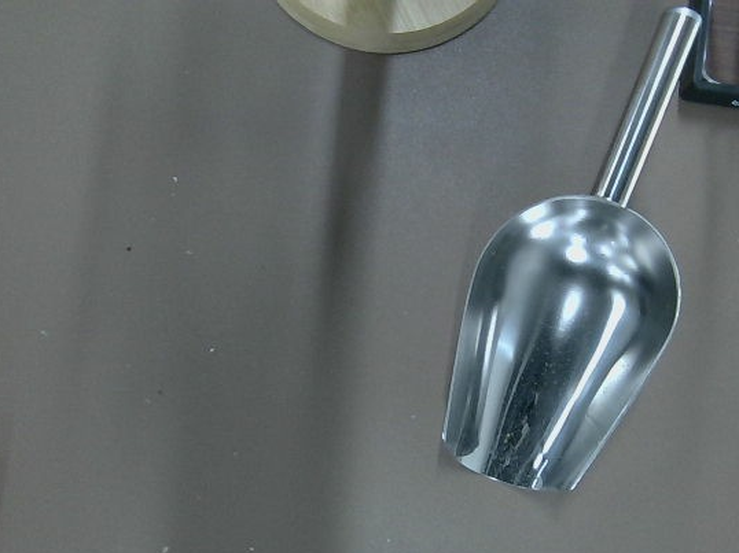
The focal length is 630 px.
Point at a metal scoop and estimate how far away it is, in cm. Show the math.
Location: (573, 305)
Edges: (524, 211), (679, 288)
Size in the image = √((679 - 524)² + (288 - 211)²) = 173 px
Actual size ≈ 8.2 cm
Depth = focal length · actual size / size in the image = 630 · 8.2 / 173 = 29.9 cm
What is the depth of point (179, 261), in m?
0.333
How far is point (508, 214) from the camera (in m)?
0.343
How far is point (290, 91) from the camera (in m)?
0.340
